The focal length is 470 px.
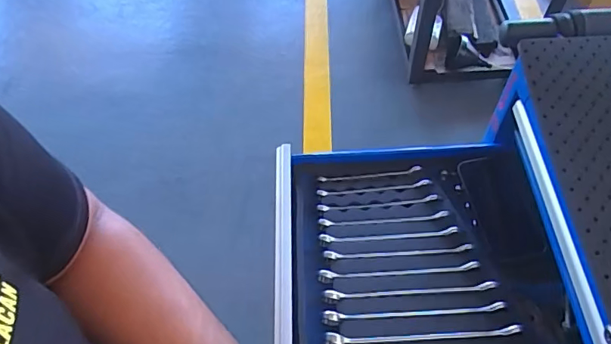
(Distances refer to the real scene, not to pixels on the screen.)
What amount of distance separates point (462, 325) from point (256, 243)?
3.825 feet

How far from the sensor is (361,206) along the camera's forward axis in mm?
652

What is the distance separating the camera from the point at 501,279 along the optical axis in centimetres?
59.5

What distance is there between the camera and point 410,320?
56.5 centimetres

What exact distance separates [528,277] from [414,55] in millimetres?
1493

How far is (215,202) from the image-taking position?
5.610ft

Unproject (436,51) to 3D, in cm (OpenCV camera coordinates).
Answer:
(58.1, -53.3, 202.7)

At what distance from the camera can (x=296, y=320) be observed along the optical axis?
58.0 cm

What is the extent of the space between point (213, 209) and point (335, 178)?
1.108 meters

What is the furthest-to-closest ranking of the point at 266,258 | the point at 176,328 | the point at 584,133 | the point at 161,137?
1. the point at 161,137
2. the point at 266,258
3. the point at 584,133
4. the point at 176,328

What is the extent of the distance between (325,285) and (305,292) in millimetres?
26

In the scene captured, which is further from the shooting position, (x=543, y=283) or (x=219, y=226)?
(x=219, y=226)

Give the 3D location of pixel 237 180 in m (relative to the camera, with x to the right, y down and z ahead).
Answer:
(-0.245, 0.029, 1.709)

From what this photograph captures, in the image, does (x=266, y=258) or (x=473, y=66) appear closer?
(x=266, y=258)

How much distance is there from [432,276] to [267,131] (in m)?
1.308

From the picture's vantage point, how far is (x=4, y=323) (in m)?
0.207

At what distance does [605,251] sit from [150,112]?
173.3cm

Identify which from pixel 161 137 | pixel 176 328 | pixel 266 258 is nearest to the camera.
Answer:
pixel 176 328

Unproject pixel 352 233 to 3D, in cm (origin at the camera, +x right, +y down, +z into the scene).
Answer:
(6.3, 8.2, 63.1)

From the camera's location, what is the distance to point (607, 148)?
1.639ft

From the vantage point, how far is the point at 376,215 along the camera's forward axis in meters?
0.642

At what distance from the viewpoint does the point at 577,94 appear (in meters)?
0.537

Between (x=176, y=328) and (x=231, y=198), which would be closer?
(x=176, y=328)
